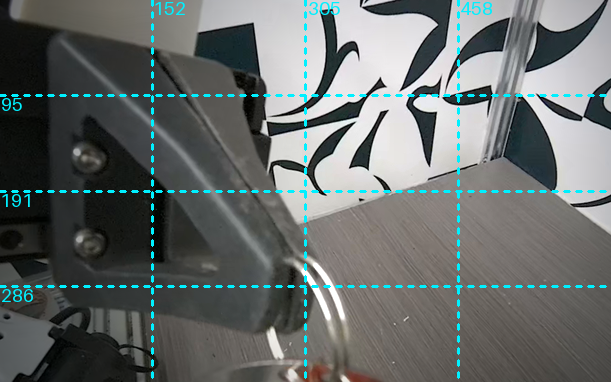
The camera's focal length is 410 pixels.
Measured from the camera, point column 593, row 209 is 68.2 centimeters away.
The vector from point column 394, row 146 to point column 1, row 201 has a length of 73.0 centimeters.
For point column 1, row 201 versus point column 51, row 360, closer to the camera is point column 1, row 201.
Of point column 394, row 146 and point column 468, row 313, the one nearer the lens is point column 468, row 313.
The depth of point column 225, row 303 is 8.1 centimeters.
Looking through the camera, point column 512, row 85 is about 79.4 centimeters away.
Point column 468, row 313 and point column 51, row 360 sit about 47.7 centimeters from each other.
